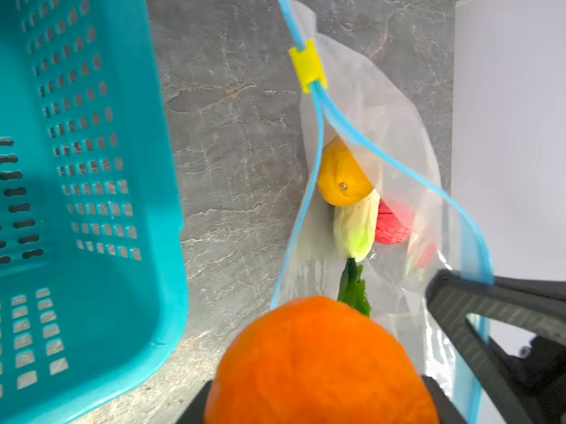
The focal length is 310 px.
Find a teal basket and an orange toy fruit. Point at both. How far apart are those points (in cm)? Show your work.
Teal basket: at (28, 298), depth ≈ 17.7 cm
Orange toy fruit: at (321, 420), depth ≈ 6.0 cm
Gap in the image plane ≈ 16.5 cm
Depth gap = 17.7 − 6.0 = 11.7 cm
Straight-line distance = √(gap in the image plane² + depth gap²) = √(16.5² + 11.7²) = 20.2 cm
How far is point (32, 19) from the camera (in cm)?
16.1
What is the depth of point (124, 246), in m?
0.159
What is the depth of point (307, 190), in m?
0.325
